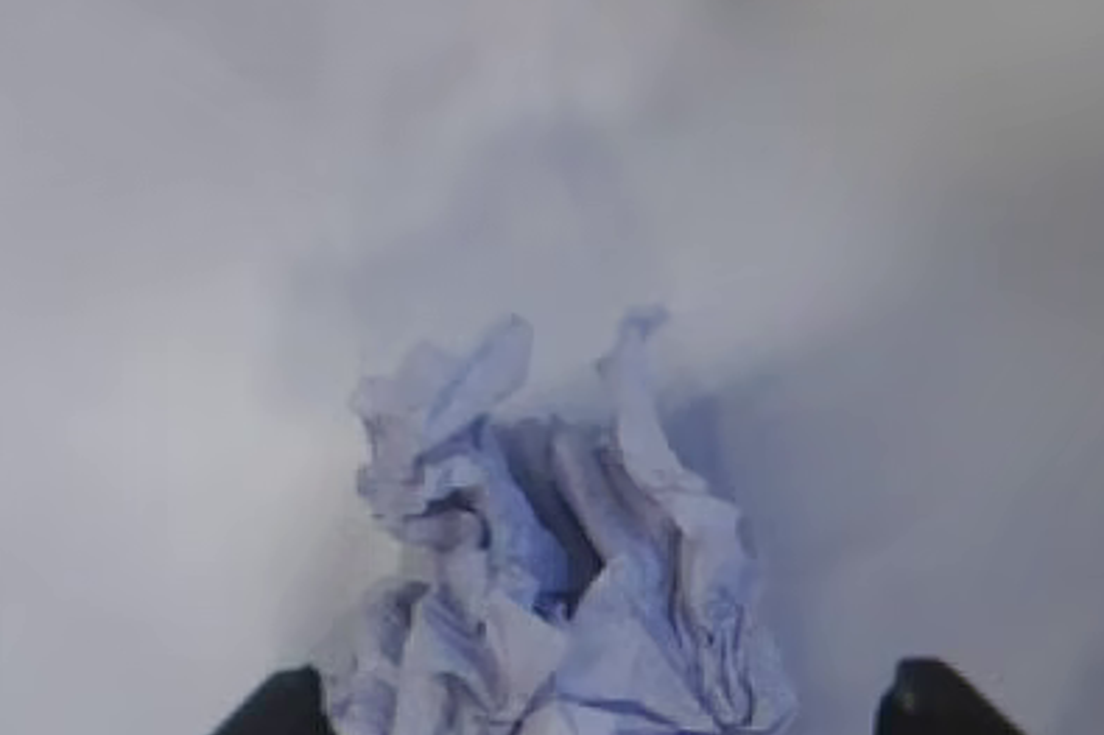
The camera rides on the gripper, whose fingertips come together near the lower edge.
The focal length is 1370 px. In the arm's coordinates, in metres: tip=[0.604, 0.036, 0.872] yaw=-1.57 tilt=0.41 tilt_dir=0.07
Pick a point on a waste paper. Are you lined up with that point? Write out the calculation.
Waste paper: at (549, 610)
Where the gripper would land: (597, 623)
Error right in the image ~ -0.006 m
Error up in the image ~ 0.001 m
Image right, in the arm's axes = (cos(yaw), sin(yaw)) = (cos(-1.57), sin(-1.57)) = (0.001, -1.000)
Image up, in the arm's axes = (-sin(yaw), cos(yaw)) = (1.000, 0.001)
Move = error right * image right + error up * image up = -0.006 * (0.001, -1.000) + 0.001 * (1.000, 0.001) = (0.001, 0.006) m
Target = tip + move = (0.604, 0.036) + (0.001, 0.006) = (0.605, 0.042) m
Distance to move = sqrt(0.001**2 + 0.006**2) = 0.006 m
Lined up (within 0.02 m)? 0.006 < 0.02, so yes
